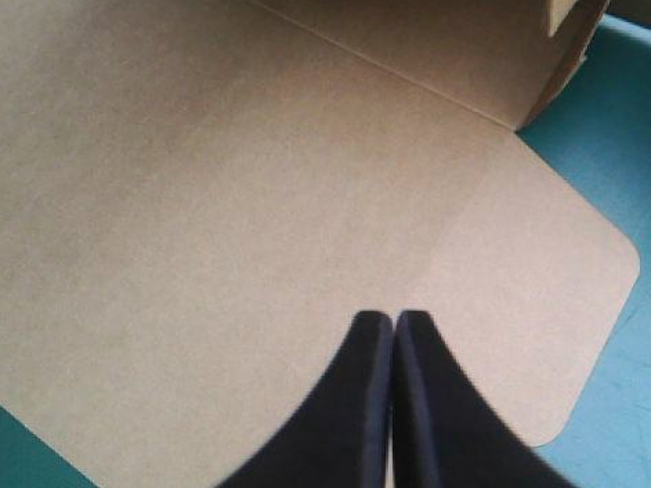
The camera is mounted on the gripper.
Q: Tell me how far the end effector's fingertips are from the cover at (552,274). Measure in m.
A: about 0.273 m
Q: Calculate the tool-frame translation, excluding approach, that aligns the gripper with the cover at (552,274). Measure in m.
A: right: 0.091 m, then down: 0.110 m
